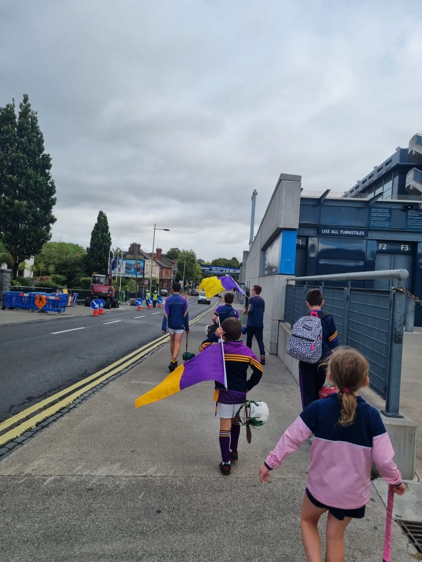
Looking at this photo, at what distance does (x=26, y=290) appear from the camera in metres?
28.9

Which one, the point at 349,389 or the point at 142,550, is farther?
the point at 142,550

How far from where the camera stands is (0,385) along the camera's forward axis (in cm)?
685

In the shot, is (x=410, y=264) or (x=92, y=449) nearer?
(x=92, y=449)

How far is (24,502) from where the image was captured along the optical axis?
10.6 feet

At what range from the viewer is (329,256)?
13.8 m

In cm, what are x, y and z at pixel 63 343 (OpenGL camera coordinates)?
(-424, -179, -1170)

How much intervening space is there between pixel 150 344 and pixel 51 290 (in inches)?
857

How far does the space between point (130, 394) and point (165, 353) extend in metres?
4.29

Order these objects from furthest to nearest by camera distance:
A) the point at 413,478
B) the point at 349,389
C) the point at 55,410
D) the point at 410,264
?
the point at 410,264
the point at 55,410
the point at 413,478
the point at 349,389

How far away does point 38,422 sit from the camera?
5117mm

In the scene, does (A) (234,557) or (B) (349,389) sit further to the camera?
(A) (234,557)

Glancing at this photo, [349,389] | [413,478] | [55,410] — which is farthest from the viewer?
[55,410]

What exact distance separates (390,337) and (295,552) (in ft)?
6.61

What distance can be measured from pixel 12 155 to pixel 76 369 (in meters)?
31.9

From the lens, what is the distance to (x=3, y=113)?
113 ft

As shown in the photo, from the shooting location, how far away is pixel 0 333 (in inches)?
516

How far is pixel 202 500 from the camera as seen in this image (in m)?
3.35

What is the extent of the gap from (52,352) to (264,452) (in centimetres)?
732

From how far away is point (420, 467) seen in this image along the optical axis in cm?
412

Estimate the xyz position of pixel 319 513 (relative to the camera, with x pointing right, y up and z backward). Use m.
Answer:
(0.62, -1.32, -2.30)

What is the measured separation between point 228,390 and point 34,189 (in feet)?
118

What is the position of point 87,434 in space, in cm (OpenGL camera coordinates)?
(-143, -178, -468)
